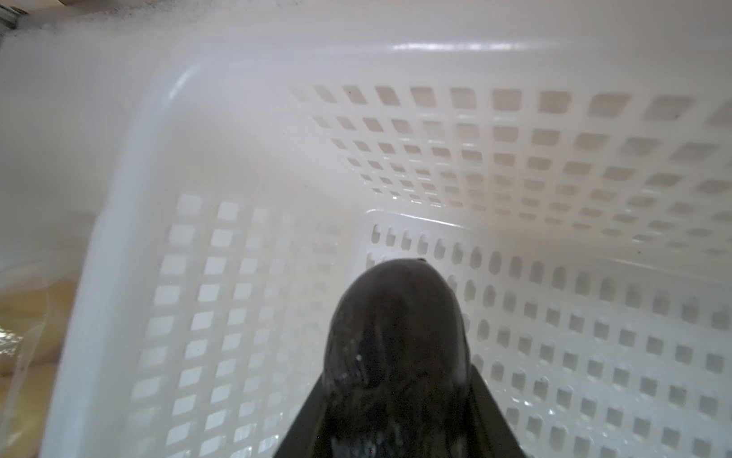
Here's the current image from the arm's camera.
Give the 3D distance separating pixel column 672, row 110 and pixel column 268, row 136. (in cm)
approximately 12.5 centimetres

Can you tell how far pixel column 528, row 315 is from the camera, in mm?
approximately 137 millimetres

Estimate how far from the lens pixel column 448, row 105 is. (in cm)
approximately 7.9 centimetres

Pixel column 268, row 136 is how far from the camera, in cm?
approximately 12.6 centimetres

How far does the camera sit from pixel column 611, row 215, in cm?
approximately 9.9 centimetres

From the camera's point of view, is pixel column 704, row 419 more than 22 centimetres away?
no

